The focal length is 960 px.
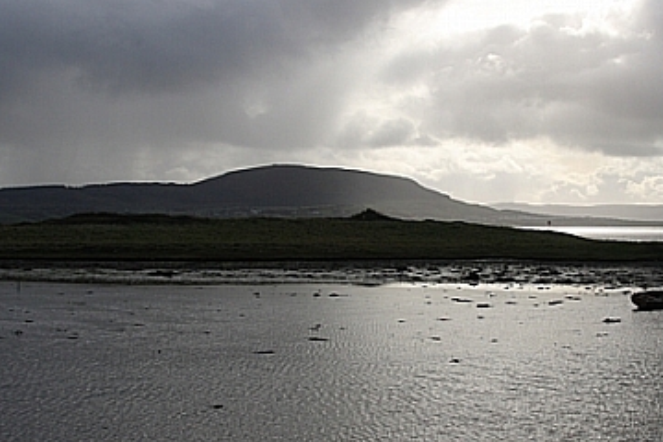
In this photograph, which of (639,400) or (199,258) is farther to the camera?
(199,258)

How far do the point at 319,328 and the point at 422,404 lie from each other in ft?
46.7

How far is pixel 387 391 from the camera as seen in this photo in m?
22.1

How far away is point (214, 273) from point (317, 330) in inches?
1279

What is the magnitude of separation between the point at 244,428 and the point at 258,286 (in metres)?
36.3

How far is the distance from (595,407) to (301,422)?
6.17 metres

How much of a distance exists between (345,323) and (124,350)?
9609 mm

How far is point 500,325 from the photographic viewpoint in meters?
35.1

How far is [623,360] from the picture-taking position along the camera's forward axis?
26065mm

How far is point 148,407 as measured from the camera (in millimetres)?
20679

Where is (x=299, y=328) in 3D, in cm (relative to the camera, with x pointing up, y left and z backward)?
(-386, 111, -3461)

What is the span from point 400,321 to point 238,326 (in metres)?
6.18

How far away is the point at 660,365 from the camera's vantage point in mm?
24971

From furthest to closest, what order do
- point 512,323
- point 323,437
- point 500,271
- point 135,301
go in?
point 500,271, point 135,301, point 512,323, point 323,437

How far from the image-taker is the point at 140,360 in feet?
90.0

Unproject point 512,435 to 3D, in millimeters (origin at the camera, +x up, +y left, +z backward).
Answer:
(-3934, -3309, -17252)

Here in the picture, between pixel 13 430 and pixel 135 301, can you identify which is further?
pixel 135 301

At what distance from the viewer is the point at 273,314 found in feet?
130

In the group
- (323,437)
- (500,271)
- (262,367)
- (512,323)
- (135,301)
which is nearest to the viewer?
(323,437)

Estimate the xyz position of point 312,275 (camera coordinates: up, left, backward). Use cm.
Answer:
(-363, 122, -6437)

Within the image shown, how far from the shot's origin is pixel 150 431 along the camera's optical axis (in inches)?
723

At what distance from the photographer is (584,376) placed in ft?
77.4

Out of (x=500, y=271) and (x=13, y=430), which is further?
(x=500, y=271)
